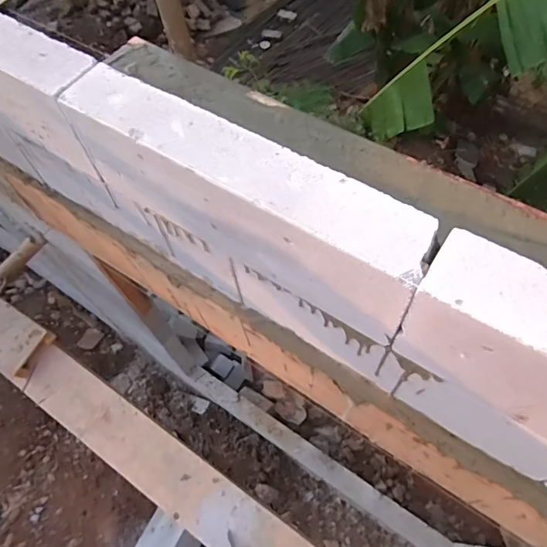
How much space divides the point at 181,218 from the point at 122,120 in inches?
7.35

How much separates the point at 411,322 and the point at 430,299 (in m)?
0.09

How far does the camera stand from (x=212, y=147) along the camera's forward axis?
641 mm

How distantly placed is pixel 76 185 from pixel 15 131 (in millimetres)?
158

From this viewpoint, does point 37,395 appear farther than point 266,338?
Yes

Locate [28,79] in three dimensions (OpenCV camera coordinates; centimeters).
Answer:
(-39.2, -31.1, 73.4)

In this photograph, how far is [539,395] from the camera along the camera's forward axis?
1.761ft

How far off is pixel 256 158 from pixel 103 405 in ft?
3.92

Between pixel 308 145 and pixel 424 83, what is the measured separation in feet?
2.94

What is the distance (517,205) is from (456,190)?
5.52 inches

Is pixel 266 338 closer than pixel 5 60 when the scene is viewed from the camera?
No

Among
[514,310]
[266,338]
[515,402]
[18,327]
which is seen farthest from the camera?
[18,327]

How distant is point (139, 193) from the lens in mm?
827

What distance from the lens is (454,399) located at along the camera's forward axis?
690mm

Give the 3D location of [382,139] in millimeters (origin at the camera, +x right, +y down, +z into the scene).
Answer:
(528, -651, 2233)

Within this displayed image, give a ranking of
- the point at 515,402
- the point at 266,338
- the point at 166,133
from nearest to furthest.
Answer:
1. the point at 515,402
2. the point at 166,133
3. the point at 266,338

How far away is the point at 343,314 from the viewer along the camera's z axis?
691mm

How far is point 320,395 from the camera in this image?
1.10 metres

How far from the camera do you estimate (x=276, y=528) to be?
135.3cm

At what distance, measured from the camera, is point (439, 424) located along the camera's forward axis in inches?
31.21

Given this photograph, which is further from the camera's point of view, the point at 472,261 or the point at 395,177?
the point at 395,177

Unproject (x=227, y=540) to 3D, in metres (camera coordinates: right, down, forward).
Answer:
(-0.133, 0.774, 1.333)

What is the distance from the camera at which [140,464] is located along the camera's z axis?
1.45 m
